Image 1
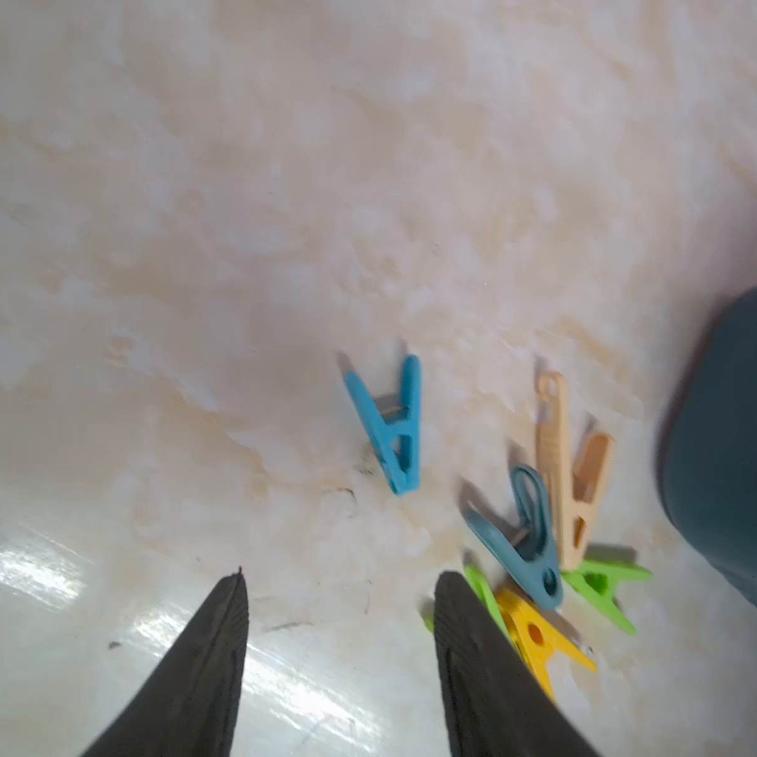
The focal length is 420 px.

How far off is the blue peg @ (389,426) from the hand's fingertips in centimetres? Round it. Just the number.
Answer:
7
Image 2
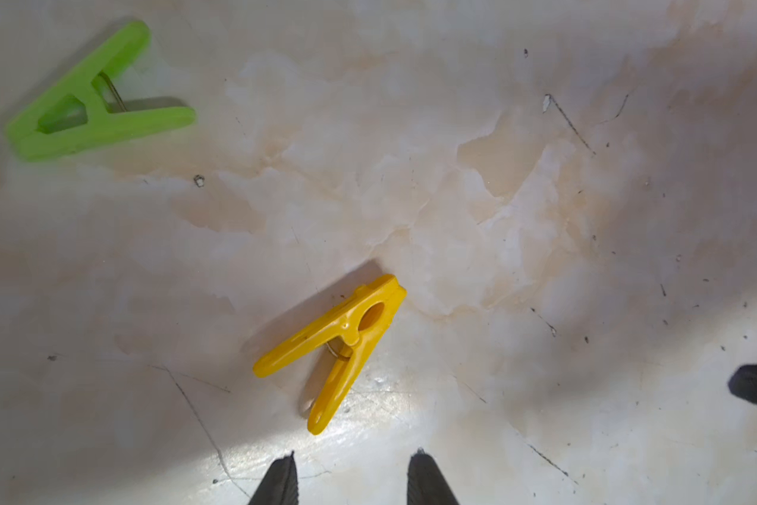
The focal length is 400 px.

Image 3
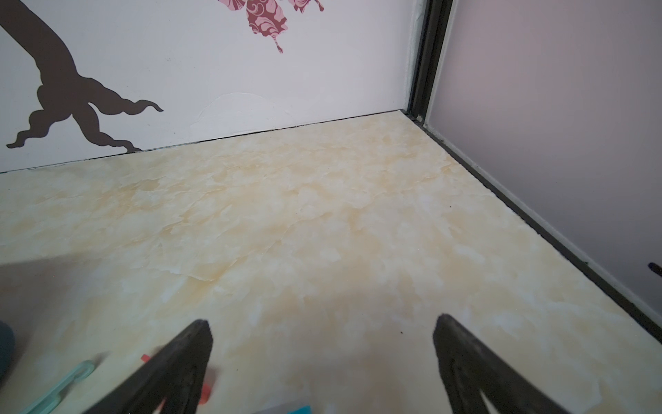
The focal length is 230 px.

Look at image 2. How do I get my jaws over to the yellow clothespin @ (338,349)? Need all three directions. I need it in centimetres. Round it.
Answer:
left: 0, up: 0, forward: 5
